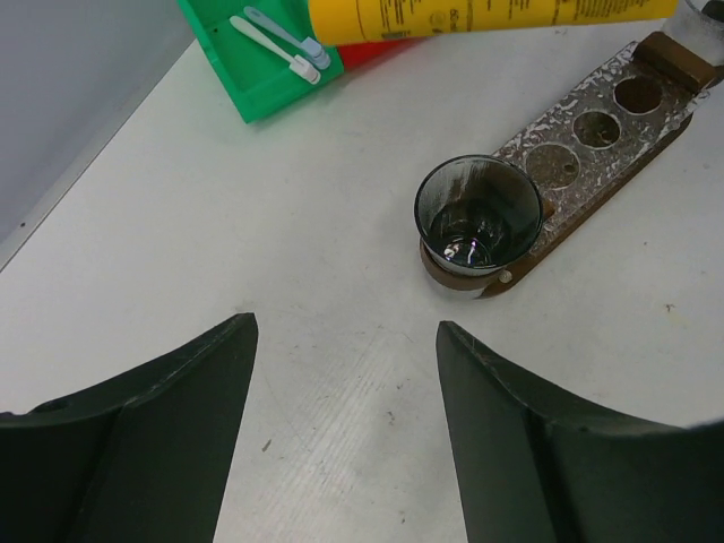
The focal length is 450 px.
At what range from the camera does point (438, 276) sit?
337 millimetres

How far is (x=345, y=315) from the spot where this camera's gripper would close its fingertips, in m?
0.271

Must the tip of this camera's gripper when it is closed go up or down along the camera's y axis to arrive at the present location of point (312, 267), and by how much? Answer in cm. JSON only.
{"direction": "up", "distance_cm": 2.6}

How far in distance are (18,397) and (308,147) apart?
38.4 centimetres

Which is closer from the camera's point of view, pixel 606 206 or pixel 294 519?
pixel 294 519

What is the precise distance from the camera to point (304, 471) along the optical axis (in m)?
0.384

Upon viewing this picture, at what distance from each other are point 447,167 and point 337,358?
0.200 meters

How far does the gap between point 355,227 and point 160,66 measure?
33.7cm

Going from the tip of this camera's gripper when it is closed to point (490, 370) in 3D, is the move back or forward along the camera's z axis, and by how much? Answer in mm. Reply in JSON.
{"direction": "back", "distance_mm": 51}

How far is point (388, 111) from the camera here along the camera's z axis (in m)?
0.478

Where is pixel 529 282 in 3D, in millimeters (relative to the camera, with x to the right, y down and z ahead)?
(157, 5, 408)

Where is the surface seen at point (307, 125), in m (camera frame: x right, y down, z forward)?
(-0.057, -0.165, 0.485)

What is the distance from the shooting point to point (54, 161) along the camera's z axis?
0.509 meters

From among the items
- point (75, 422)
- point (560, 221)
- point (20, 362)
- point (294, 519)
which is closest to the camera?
point (75, 422)

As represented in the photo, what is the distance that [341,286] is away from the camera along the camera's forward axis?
428mm

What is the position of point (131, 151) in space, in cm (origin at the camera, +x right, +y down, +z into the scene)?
(-26.0, -14.3, 50.3)

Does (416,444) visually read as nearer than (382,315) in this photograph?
Yes

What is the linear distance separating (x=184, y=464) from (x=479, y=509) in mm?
65

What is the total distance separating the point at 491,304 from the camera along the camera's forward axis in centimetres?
40.6

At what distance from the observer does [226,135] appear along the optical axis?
49.3cm

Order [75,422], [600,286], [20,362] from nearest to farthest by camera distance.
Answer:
[75,422] < [600,286] < [20,362]

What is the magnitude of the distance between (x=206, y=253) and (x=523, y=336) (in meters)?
0.318

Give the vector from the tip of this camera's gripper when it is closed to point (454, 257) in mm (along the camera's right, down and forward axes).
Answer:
(79, -32, 200)

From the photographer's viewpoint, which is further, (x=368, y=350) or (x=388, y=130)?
(x=388, y=130)

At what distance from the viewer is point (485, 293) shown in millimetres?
389

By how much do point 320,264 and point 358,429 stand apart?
0.518 ft

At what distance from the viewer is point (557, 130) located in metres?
0.348
